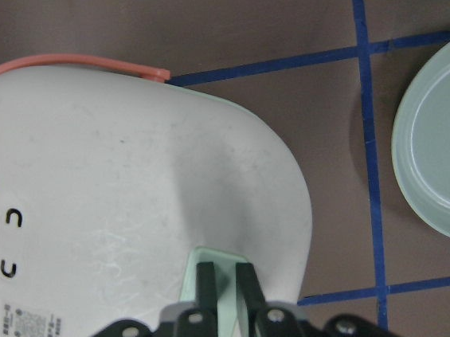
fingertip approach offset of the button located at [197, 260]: 0.8 cm
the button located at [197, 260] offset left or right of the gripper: 1.2 cm to the left
